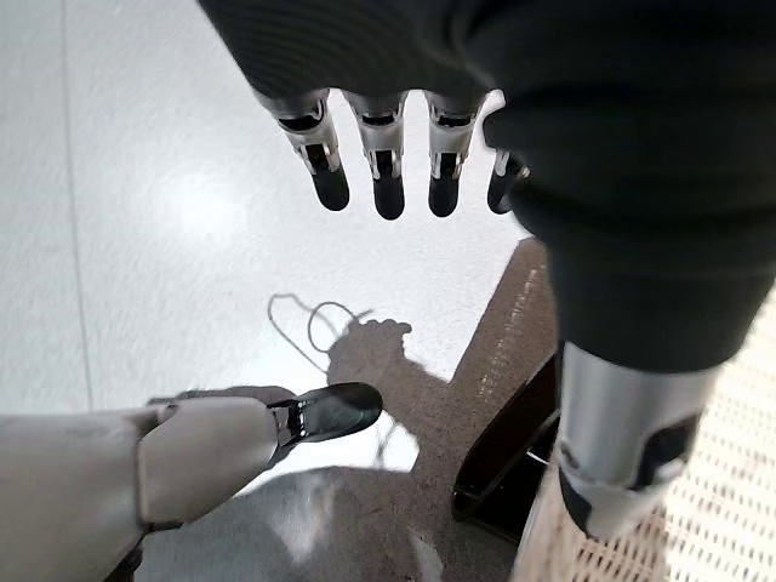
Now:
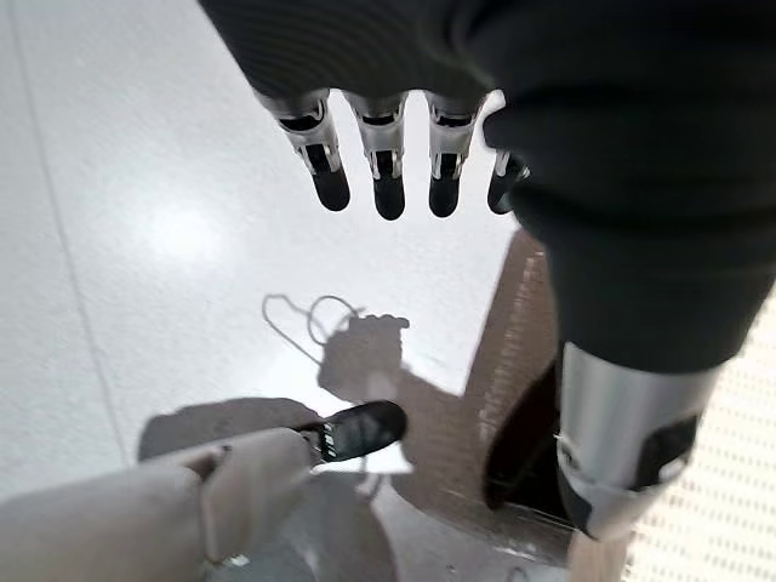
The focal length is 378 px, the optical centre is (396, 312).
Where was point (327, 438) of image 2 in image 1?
[301, 417]
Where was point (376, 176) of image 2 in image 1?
on the gripper
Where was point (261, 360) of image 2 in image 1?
[246, 334]
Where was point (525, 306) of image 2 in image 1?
[520, 318]
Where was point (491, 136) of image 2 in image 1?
on the gripper
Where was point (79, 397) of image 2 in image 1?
[54, 343]
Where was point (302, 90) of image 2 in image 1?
on the gripper
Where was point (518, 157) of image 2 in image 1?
on the gripper
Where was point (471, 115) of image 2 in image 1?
on the gripper
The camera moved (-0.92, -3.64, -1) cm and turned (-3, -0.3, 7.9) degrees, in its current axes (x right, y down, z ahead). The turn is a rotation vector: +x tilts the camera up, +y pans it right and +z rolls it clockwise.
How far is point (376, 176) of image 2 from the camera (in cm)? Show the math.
Match in image 1: it moves with the camera, so can't triangulate
Depth by eye ≈ 18.0 cm
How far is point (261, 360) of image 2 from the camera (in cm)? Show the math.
Match in image 1: (246, 334)
Lens distortion: small
Without the rotation = (246, 334) rotated by (3, 0.3, -7.9) degrees = (252, 334)
Disparity in y = 334 − 360 = -26 px
Pixels from centre = 334 − 312 = 22 px
Depth = (focal length × move down − pixels from centre × move ahead) / disparity = (378 × (-3.64) − 22 × (-1)) / (-26) = (-1375.92 − (-22)) / (-26) = -1353.92 / (-26) = 52.1 cm
